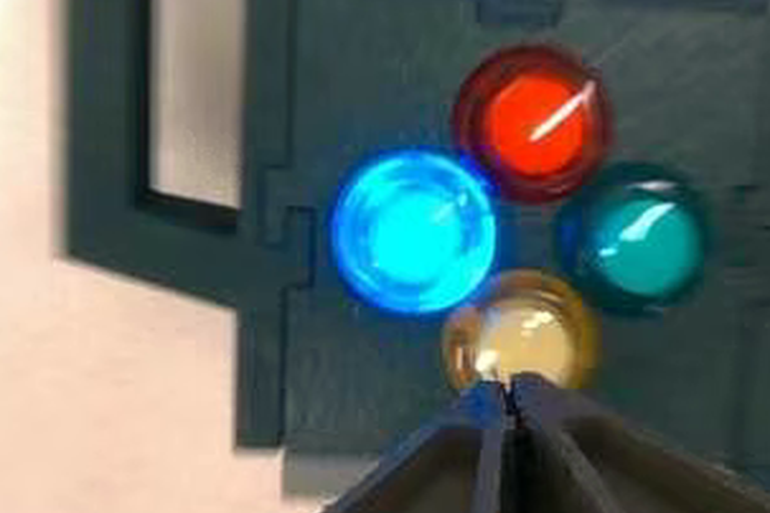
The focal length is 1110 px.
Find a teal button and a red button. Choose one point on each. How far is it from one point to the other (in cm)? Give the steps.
Teal button: at (634, 245), depth: about 23.1 cm
Red button: at (529, 125), depth: about 22.8 cm
Offset in the image plane: about 3.3 cm
Depth offset = 23.1 - 22.8 = 0.3 cm
Straight-line distance = sqrt(offset in the image plane^2 + depth offset^2) = sqrt(3.3^2 + 0.3^2) = 3.3 cm
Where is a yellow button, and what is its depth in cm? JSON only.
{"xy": [519, 336], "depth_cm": 23.2}
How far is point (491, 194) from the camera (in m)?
0.235
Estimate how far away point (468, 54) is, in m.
0.232
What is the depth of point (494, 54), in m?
0.232
